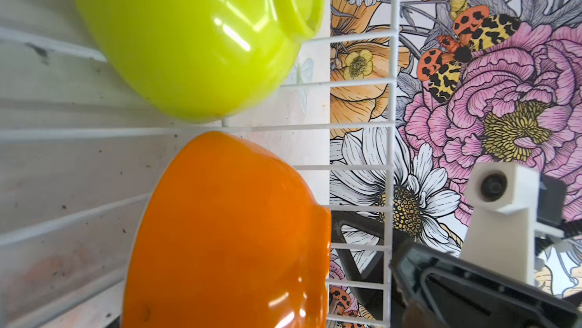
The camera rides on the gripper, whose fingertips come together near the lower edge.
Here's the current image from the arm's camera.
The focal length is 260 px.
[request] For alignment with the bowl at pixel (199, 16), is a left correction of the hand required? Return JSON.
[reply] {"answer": true}
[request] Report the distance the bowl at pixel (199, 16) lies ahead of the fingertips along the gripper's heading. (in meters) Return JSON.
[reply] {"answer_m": 0.032}
